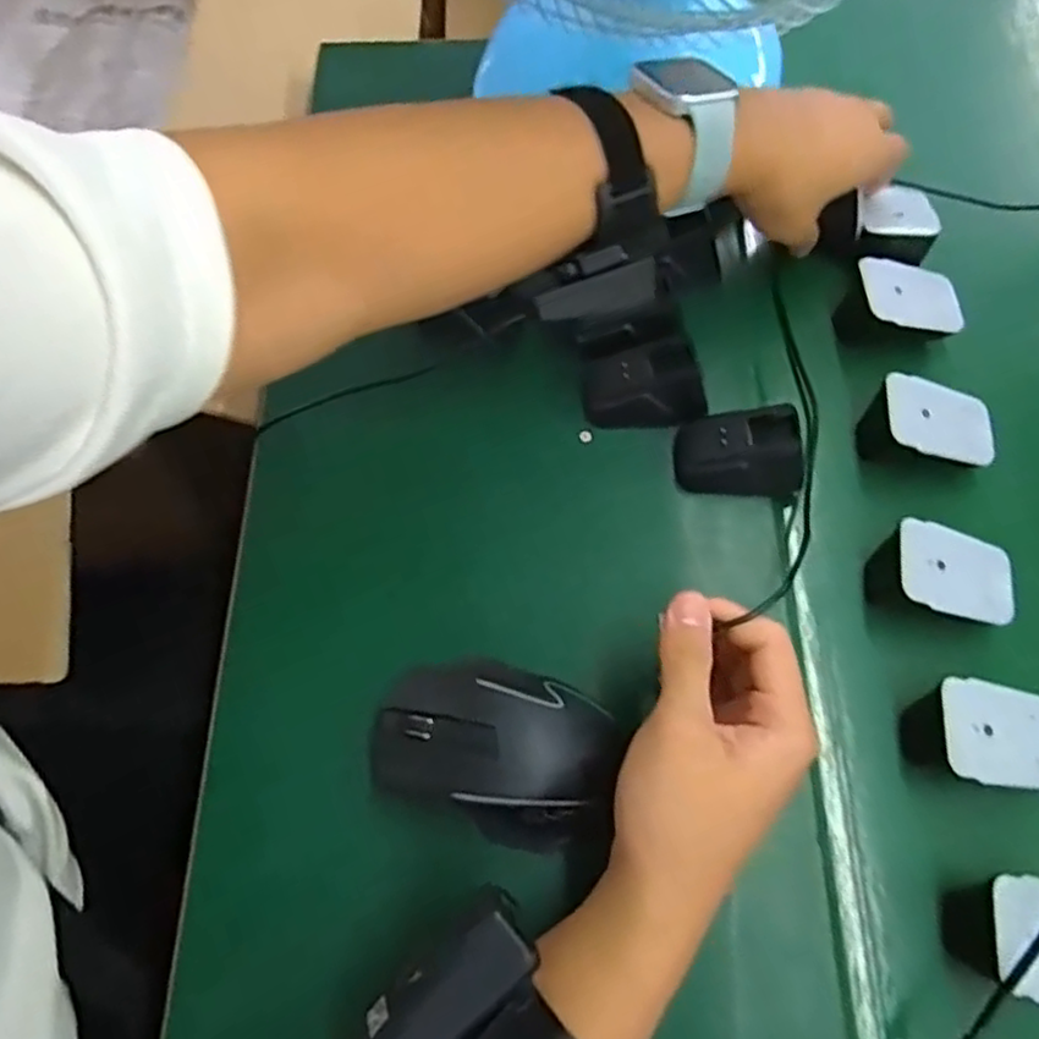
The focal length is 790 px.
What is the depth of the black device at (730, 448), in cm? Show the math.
Edge pixels: (672, 454), (803, 454)
Actual size ≈ 7.3 cm
Apparent size = 803 - 672 = 131 px
Distance from the camera = focal length · actual size / apparent size = 790 · 7.3 / 131 = 44.0 cm
